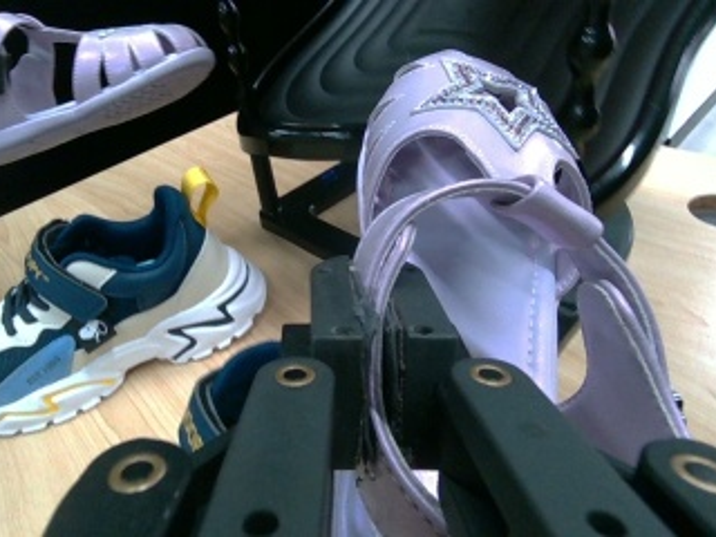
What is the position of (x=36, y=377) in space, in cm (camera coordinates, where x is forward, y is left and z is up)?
(27.3, 19.0, -6.4)

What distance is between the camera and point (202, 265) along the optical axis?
0.299 m

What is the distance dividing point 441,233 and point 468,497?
0.077 m

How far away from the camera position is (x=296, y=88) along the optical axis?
0.370m

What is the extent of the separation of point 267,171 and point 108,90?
0.149m

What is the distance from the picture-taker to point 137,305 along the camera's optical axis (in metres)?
0.282

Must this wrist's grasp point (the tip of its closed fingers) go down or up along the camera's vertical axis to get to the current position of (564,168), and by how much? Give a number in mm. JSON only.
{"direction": "up", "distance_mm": 31}

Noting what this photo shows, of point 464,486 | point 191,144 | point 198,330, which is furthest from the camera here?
point 191,144

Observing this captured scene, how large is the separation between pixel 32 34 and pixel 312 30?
0.667 ft

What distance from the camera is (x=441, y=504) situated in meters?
0.075

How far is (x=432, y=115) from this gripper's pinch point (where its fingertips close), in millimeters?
48

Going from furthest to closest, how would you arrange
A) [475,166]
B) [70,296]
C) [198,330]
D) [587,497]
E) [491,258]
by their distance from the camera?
[198,330] → [70,296] → [491,258] → [475,166] → [587,497]

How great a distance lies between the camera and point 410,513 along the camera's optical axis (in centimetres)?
8.4

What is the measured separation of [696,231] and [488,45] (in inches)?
8.34

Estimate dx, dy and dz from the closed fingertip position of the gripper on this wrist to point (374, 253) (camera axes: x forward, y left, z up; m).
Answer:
(0.003, -0.004, 0.010)

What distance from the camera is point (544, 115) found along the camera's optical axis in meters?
0.128

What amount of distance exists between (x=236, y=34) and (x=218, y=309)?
0.196m

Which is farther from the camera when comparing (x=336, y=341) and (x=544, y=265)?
(x=544, y=265)

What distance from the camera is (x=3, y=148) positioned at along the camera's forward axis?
11.00 inches

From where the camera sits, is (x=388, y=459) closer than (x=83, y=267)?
Yes

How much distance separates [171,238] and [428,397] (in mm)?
238

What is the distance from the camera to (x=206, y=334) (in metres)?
0.314

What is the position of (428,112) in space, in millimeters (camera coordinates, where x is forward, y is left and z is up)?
(123, -17, 39)

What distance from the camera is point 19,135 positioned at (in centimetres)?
27.8

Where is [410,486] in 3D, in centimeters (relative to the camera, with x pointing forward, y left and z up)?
(8.0, -0.8, -3.6)

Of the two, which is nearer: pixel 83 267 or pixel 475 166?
pixel 475 166

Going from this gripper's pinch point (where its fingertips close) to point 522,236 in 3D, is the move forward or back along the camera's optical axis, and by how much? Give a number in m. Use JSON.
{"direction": "forward", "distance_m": 0.026}
